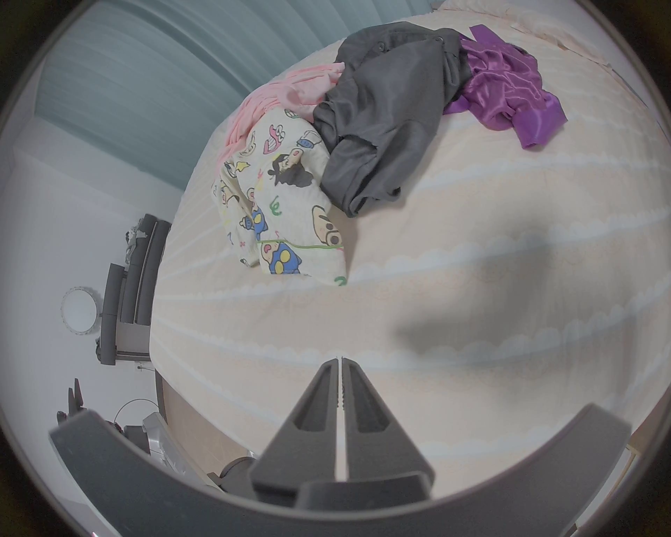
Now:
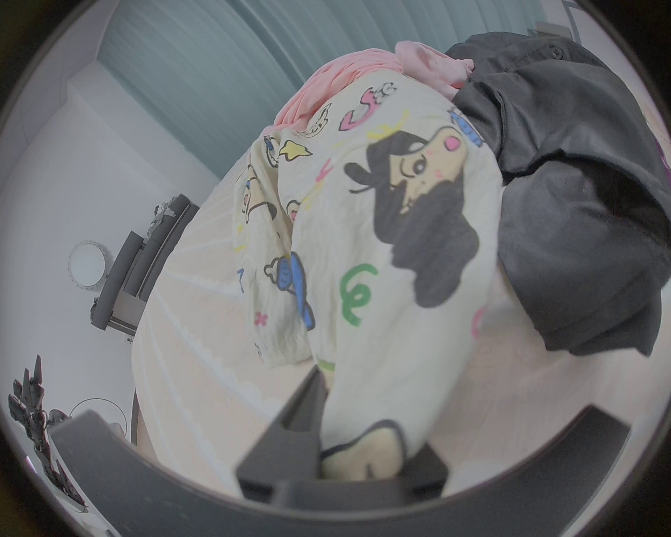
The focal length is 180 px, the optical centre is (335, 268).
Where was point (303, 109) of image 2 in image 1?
[240, 132]
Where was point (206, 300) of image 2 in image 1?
[210, 267]
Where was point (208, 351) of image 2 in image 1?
[219, 289]
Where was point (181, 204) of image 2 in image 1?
[149, 223]
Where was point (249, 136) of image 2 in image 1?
[197, 141]
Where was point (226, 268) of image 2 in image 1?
[218, 244]
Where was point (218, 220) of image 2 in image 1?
[199, 220]
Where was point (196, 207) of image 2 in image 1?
[164, 221]
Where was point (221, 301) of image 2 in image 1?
[220, 261]
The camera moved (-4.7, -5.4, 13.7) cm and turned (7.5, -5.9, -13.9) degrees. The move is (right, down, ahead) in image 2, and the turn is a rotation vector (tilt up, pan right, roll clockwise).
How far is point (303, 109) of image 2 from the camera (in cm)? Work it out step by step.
In image 1: (240, 132)
Lens distortion: too large to triangulate
Depth by eye ≈ 18.7 cm
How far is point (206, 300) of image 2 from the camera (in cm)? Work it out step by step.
In image 1: (210, 267)
Lens distortion: too large to triangulate
Depth by eye ≈ 19.3 cm
